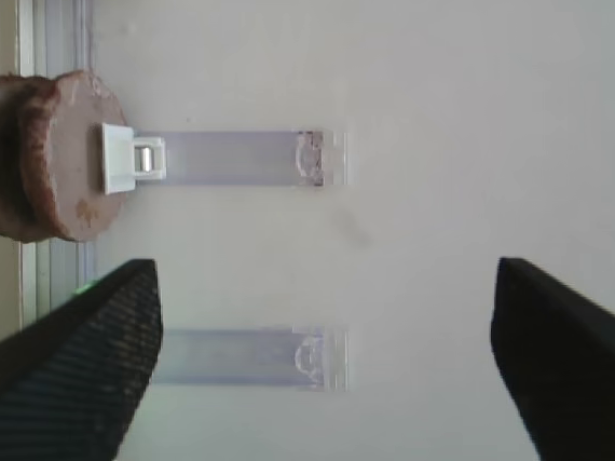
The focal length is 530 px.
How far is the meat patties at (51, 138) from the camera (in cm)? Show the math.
True size ≈ 7.8 cm
Opposite edges: (51, 79), (53, 237)
Apparent size = sqrt((53 - 51)^2 + (237 - 79)^2) = 158 px
Depth = focal length * true size / apparent size = 530 * 7.8 / 158 = 26.2 cm
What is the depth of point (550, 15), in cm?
31.9
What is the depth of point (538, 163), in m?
0.324
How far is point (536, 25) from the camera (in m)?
0.320
